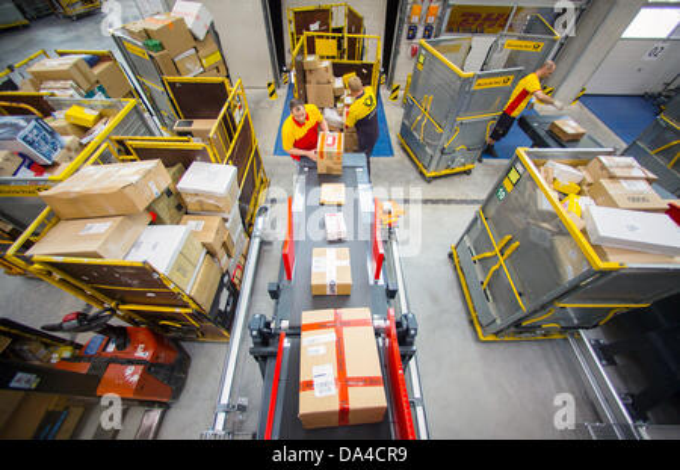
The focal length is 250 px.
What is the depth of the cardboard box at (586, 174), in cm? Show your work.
Edge pixels: (578, 166), (590, 185)
Real size ≈ 24.0 cm
Size in the image = √((590 − 578)² + (185 − 166)²) = 22 px
Distance from the camera = focal length × real size ÷ size in the image = 250 × 24.0 ÷ 22 = 272.7 cm
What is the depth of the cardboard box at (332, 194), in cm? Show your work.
Edge pixels: (319, 194), (344, 194)
Real size ≈ 32.3 cm
Size in the image = 344 − 319 = 25 px
Distance from the camera = focal length × real size ÷ size in the image = 250 × 32.3 ÷ 25 = 323.0 cm
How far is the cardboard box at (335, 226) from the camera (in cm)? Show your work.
Edge pixels: (335, 212), (335, 241)
Real size ≈ 32.5 cm
Size in the image = 241 − 212 = 29 px
Distance from the camera = focal length × real size ÷ size in the image = 250 × 32.5 ÷ 29 = 280.2 cm
